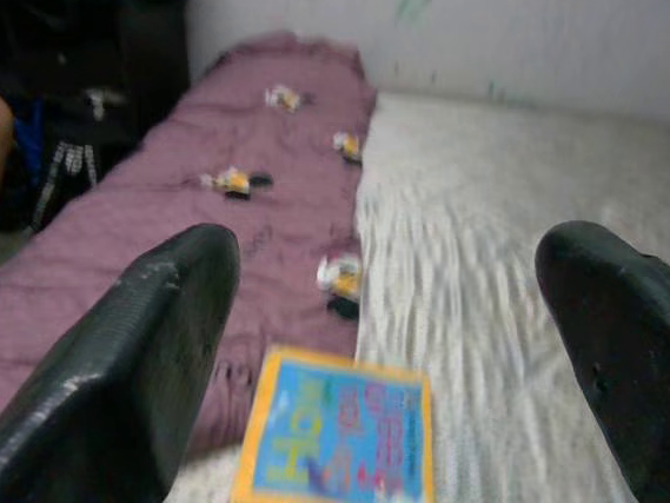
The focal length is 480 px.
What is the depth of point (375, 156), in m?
1.086
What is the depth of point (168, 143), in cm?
99.5
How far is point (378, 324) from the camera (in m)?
0.640
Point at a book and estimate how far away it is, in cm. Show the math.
Pixel: (338, 441)
Edges: (249, 424), (431, 424)
Span in pixels = 431 - 249 = 182 px
Physical span: about 18.5 cm
Depth = focal length * physical span / span in pixels = 480 * 18.5 / 182 = 48.8 cm
